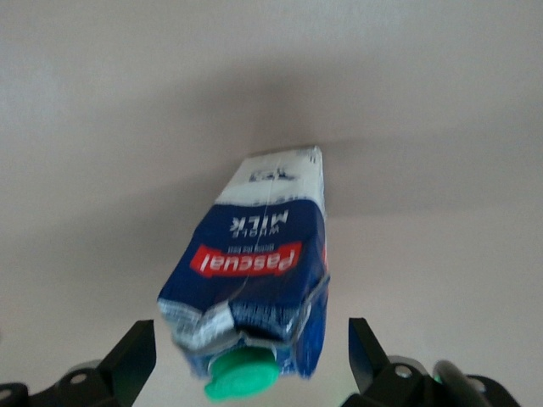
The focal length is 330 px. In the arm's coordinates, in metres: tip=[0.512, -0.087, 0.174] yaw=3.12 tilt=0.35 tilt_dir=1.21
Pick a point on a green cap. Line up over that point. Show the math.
Green cap: pixel (243, 372)
Going straight down, the gripper lands at: (251, 324)
Error right in the image ≈ 0.000 m
Error up in the image ≈ -0.005 m
Image right, in the arm's axes = (cos(yaw), sin(yaw)) = (cos(3.12), sin(3.12)) = (-1.000, 0.022)
Image up, in the arm's axes = (-sin(yaw), cos(yaw)) = (-0.022, -1.000)
Move = error right × image right + error up × image up = 0.000 × (-1.000, 0.022) + (-0.005) × (-0.022, -1.000) = (0.000, 0.005) m
Goal = tip + move = (0.512, -0.087) + (0.000, 0.005) = (0.512, -0.082) m
Length of the move = √(0.000² + 0.005²) = 0.005 m
Lined up already (within 0.02 m)? 0.005 < 0.02, so yes
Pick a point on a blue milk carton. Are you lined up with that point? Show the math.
Blue milk carton: pixel (242, 300)
Going straight down, the gripper lands at: (251, 324)
Error right in the image ≈ 0.000 m
Error up in the image ≈ 0.029 m
Image right, in the arm's axes = (cos(yaw), sin(yaw)) = (cos(3.12), sin(3.12)) = (-1.000, 0.022)
Image up, in the arm's axes = (-sin(yaw), cos(yaw)) = (-0.022, -1.000)
Move = error right × image right + error up × image up = 0.000 × (-1.000, 0.022) + 0.029 × (-0.022, -1.000) = (-0.001, -0.029) m
Goal = tip + move = (0.512, -0.087) + (-0.001, -0.029) = (0.511, -0.116) m
Length of the move = √((-0.001)² + (-0.029)²) = 0.029 m
Lined up (within 0.02 m)? 0.029 ≥ 0.02, so no
